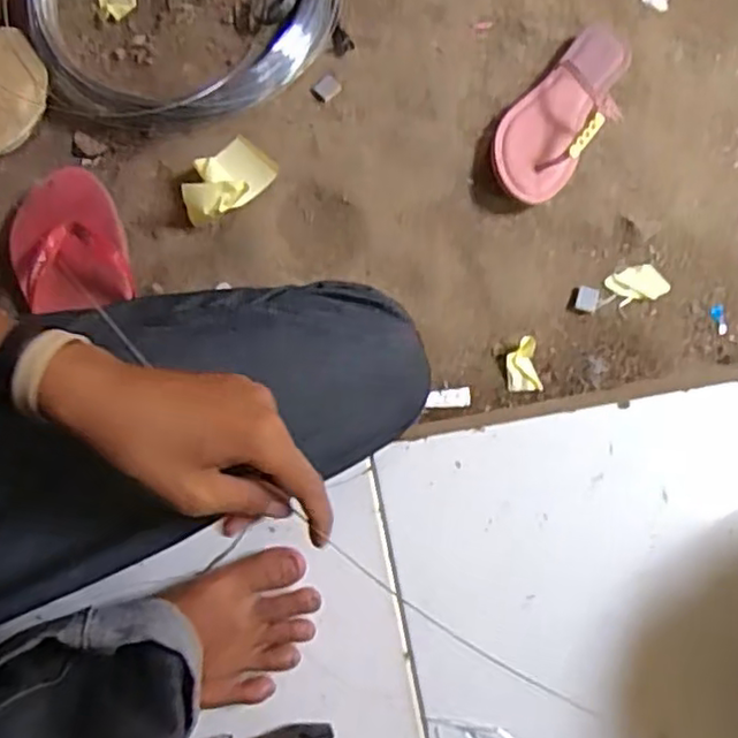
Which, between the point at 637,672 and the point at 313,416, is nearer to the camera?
the point at 313,416

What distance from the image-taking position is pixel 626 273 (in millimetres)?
767

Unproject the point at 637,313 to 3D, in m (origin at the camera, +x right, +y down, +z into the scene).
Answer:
(0.268, -0.056, 0.762)

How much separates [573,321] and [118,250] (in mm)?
451

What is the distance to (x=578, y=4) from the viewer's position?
81.9 cm

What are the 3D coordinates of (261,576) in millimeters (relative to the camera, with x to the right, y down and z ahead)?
(-79, 151, 543)

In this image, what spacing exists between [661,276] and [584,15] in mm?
303

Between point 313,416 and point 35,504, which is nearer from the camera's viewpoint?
point 35,504

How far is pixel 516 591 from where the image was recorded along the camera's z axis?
58.8 centimetres

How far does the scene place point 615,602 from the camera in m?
0.591

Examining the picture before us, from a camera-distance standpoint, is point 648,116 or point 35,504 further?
point 648,116

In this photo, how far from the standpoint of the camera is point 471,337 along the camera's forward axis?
740 millimetres

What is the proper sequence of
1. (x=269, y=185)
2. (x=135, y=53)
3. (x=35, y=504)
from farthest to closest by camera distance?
(x=135, y=53) → (x=269, y=185) → (x=35, y=504)

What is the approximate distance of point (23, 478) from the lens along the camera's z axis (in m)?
0.444

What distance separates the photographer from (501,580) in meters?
0.590

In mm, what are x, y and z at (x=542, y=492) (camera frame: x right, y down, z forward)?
(139, 99, 610)

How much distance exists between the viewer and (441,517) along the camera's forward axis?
0.600 m

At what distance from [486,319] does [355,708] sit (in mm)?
378

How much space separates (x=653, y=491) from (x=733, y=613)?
10.4 cm

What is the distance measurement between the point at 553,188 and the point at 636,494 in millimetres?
316

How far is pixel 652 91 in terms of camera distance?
32.62 inches

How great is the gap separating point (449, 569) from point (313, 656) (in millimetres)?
124

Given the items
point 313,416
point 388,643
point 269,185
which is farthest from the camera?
point 269,185
